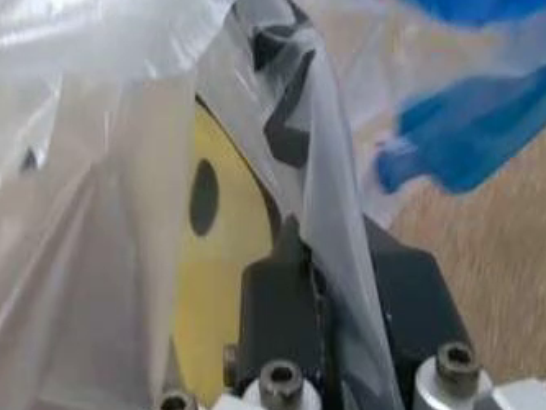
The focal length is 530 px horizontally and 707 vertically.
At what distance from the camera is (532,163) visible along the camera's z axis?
0.39m

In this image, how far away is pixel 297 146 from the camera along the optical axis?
0.12 metres

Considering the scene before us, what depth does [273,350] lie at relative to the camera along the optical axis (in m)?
0.10

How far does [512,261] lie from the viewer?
368 mm

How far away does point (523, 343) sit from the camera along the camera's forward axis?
34.5 centimetres

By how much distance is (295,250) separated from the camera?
118 millimetres

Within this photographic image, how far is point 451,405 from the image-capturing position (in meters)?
0.09
